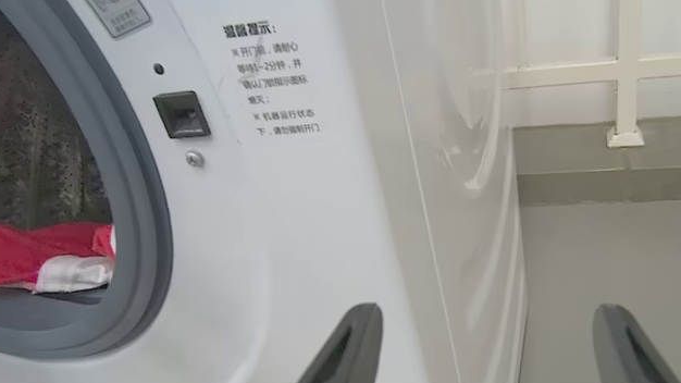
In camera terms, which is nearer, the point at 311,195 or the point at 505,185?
the point at 311,195

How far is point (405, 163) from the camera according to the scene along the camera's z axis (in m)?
0.280

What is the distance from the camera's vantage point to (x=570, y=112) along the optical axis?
119.3 cm

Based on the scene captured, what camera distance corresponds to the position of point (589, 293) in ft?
2.563

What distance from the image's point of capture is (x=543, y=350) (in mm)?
696

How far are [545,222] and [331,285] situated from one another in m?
0.835

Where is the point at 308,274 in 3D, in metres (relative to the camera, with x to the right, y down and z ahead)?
(-0.017, 0.044, 0.288)

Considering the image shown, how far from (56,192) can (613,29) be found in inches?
40.25

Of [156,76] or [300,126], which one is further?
[156,76]

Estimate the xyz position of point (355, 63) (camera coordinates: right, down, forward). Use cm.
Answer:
(0.7, -5.2, 23.6)

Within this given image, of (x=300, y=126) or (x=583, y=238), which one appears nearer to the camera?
(x=300, y=126)

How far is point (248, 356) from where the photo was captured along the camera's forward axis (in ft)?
1.139

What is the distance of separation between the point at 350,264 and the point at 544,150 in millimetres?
984

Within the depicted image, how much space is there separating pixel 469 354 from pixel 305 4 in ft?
0.912

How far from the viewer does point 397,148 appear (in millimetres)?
273

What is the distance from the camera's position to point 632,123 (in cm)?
106.5

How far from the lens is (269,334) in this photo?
1.053 feet

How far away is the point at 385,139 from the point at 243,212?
93mm

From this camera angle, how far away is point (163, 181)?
32.0 cm

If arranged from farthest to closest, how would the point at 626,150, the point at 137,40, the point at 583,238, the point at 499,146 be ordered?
the point at 626,150 > the point at 583,238 > the point at 499,146 > the point at 137,40

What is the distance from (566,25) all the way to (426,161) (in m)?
0.980

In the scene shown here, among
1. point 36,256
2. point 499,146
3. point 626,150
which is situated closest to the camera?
point 36,256

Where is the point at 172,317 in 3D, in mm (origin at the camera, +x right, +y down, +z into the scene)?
(-109, 84, 376)
